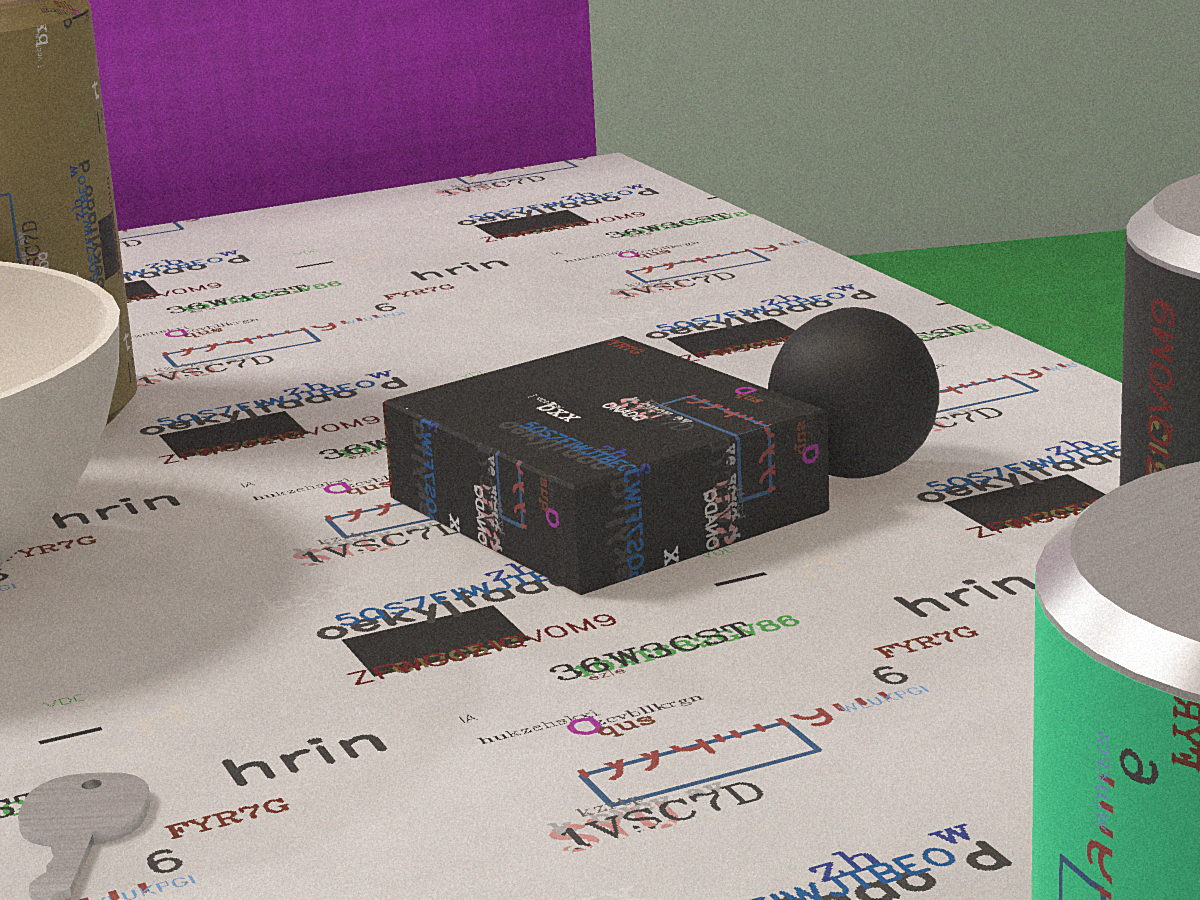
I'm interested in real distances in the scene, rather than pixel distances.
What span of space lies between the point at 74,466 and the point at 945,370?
0.256m

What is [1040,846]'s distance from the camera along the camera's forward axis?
0.299 metres

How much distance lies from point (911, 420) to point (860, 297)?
0.169 meters

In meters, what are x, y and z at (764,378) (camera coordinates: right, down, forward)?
(0.047, -0.020, 0.697)

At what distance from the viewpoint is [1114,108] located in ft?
13.406

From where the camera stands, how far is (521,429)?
0.588 meters

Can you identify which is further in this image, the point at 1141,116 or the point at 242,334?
the point at 1141,116

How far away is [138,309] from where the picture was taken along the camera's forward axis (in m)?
0.793

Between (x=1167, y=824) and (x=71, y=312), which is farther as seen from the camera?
(x=71, y=312)

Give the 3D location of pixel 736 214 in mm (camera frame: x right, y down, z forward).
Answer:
(48, -83, 865)

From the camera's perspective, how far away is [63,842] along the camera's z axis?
460 mm

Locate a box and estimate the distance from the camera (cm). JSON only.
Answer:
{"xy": [607, 460], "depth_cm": 56.5}

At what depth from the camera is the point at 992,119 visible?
159.83 inches

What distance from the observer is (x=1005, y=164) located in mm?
4090

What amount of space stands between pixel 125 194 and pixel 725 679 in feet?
1.604

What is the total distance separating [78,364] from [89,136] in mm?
128

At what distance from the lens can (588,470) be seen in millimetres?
560

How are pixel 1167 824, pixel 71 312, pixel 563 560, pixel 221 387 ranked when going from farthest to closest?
pixel 221 387 > pixel 71 312 > pixel 563 560 > pixel 1167 824
